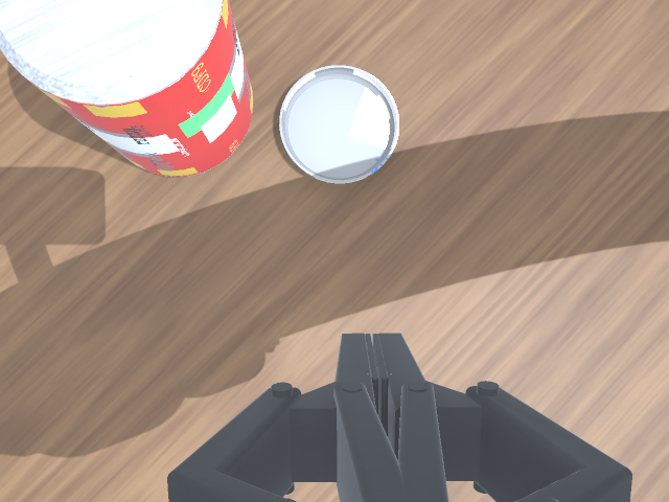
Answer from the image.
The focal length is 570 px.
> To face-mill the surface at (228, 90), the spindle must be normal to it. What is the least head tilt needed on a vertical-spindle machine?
90°
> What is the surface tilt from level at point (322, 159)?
0°
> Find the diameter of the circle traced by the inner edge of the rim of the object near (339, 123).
2.2 inches
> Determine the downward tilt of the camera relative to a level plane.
84°
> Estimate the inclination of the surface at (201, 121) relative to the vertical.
0°
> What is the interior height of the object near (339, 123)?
0.3 inches
